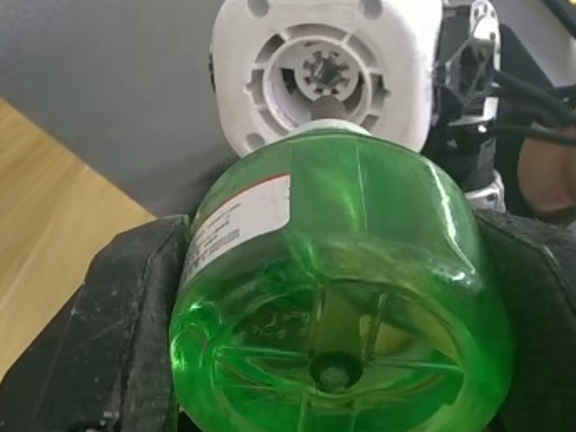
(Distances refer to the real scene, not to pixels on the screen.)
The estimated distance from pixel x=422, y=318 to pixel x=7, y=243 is 43.2 centimetres.
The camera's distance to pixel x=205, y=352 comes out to 8.3 centimetres.
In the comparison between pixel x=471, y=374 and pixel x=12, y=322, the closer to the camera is pixel x=471, y=374.
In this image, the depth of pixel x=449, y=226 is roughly 8.3 centimetres.
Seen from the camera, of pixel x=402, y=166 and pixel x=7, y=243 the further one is pixel x=7, y=243.
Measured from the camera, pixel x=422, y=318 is 7.7 centimetres away.
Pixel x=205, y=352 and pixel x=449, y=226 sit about 3.4 centimetres from each other.
